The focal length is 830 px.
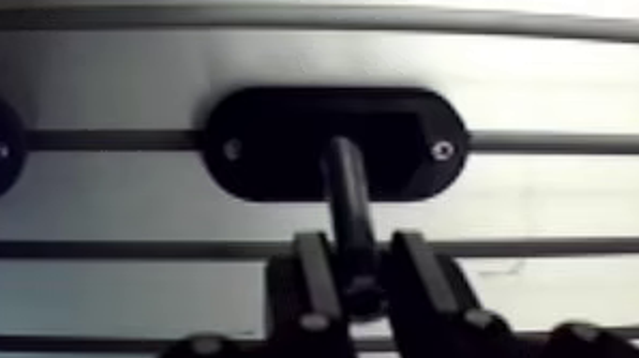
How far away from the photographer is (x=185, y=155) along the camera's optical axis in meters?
0.324

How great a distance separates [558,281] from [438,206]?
76mm

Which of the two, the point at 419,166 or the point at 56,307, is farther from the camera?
the point at 56,307

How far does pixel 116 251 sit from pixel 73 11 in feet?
0.345

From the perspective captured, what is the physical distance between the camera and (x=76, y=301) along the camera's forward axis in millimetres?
347

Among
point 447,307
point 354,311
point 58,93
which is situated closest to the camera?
point 447,307

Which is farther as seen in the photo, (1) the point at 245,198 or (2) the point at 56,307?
(2) the point at 56,307

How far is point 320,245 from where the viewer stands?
171mm

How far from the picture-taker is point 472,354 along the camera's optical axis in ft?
0.429

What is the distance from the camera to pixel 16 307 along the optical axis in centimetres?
34.5

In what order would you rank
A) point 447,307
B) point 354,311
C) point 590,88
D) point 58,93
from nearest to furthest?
point 447,307 < point 354,311 < point 58,93 < point 590,88

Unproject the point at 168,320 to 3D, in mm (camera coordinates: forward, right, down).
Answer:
(356, -66, 63)

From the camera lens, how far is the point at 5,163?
0.305m

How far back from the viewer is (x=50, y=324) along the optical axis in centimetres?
35.0

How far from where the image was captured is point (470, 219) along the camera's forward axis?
0.350 m

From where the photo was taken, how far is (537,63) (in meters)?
0.323

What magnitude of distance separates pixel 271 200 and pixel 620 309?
7.34 inches

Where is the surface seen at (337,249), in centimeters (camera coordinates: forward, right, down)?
(17.9, 0.4, 1.5)

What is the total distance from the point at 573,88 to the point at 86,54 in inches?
7.71

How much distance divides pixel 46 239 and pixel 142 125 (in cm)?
6.7

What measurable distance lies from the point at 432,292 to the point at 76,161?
20.7cm

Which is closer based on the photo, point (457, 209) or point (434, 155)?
point (434, 155)

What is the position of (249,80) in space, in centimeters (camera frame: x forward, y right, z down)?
(31.3, -2.6, -3.8)
